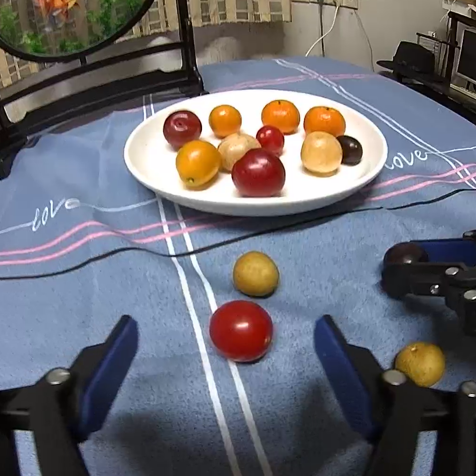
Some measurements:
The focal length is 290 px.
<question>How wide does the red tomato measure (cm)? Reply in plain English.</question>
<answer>Close to 3.1 centimetres.</answer>
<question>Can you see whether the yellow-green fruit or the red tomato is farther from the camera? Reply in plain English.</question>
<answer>The yellow-green fruit is further.</answer>
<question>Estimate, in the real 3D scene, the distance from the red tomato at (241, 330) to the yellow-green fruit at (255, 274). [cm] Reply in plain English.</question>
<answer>roughly 3.9 centimetres</answer>
